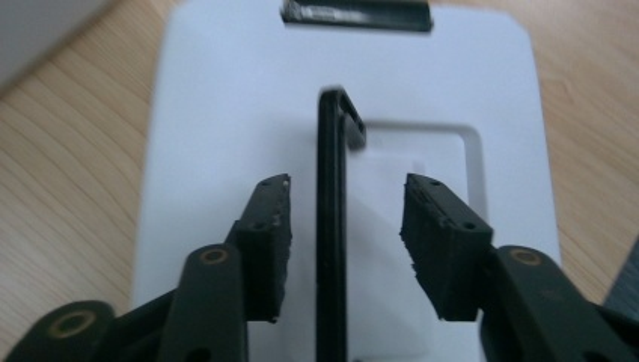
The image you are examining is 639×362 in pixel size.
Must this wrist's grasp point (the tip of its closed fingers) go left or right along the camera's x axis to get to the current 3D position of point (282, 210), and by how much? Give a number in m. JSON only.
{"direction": "left", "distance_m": 0.018}

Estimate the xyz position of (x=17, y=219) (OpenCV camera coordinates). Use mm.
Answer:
(-137, 18, 148)

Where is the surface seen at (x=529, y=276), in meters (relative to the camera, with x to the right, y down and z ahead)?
(0.041, 0.018, 0.063)

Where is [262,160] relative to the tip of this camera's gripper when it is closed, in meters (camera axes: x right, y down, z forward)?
(-0.036, -0.016, 0.046)

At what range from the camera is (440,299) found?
0.08 metres

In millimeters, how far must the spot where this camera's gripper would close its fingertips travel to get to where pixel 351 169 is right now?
51

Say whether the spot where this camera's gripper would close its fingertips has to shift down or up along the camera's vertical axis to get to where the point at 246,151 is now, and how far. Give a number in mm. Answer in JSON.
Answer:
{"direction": "up", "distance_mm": 21}

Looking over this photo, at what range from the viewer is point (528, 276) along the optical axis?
0.205 feet

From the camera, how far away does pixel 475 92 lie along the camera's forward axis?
0.558 feet

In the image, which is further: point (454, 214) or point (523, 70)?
point (523, 70)

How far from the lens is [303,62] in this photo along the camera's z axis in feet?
0.55

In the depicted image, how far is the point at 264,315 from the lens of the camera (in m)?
0.08

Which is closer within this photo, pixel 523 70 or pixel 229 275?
pixel 229 275

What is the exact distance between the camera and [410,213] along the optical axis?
94 mm

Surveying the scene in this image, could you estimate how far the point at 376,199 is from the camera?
0.528 ft

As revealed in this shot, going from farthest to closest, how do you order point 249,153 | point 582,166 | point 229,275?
point 582,166 > point 249,153 > point 229,275

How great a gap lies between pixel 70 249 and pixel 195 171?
0.07 metres

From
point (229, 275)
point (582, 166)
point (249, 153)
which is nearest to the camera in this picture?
point (229, 275)

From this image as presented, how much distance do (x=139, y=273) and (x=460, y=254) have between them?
139 mm

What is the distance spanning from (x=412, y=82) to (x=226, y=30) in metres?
0.10

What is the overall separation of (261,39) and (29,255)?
14.7cm

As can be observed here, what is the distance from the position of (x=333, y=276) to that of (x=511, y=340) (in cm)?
4.0

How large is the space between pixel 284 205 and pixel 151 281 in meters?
0.10

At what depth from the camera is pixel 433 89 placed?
16.9 cm

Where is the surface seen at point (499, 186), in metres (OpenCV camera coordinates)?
(0.090, 0.003, 0.163)

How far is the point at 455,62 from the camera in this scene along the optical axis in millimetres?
172

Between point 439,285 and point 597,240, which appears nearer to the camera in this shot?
point 439,285
